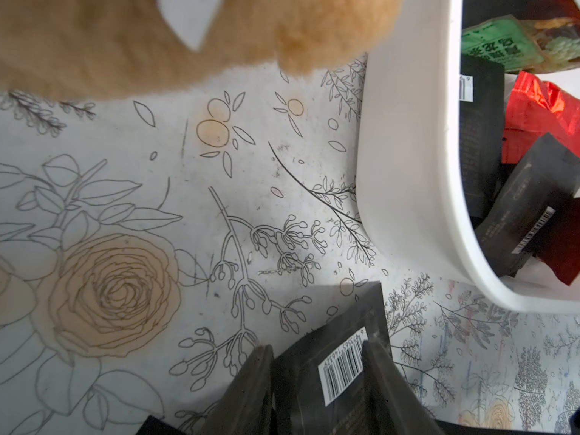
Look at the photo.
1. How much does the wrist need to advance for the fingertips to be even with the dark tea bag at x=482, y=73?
10.1 cm
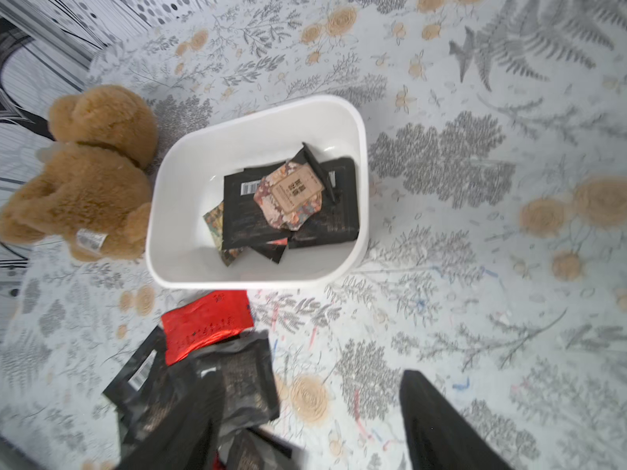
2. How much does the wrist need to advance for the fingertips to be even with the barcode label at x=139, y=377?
12.7 cm
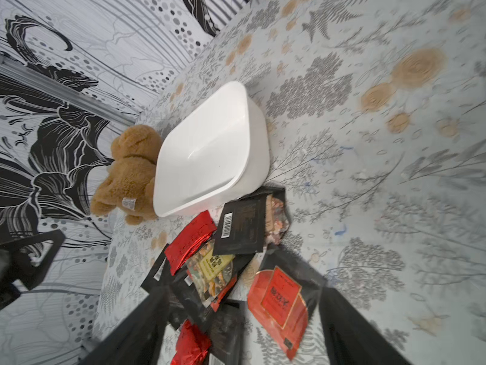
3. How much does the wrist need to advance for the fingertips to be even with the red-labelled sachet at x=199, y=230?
21.5 cm
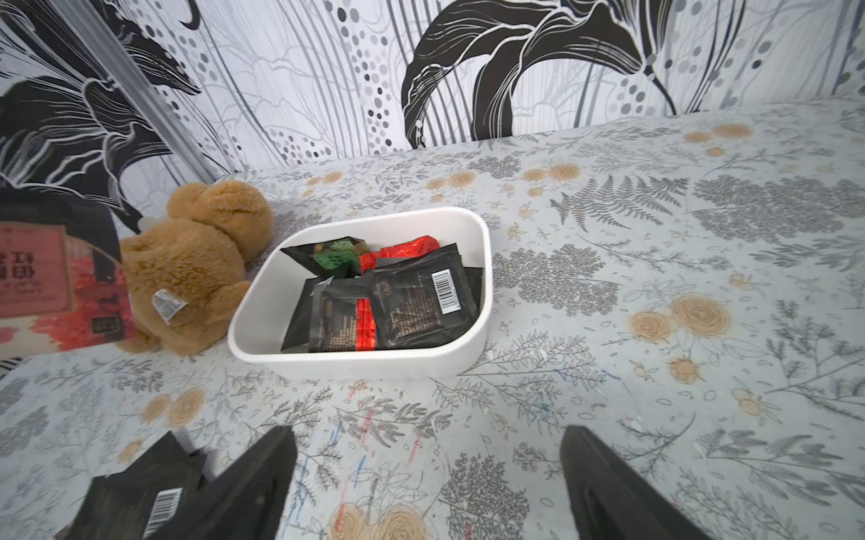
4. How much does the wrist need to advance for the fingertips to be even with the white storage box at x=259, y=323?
19.0 cm
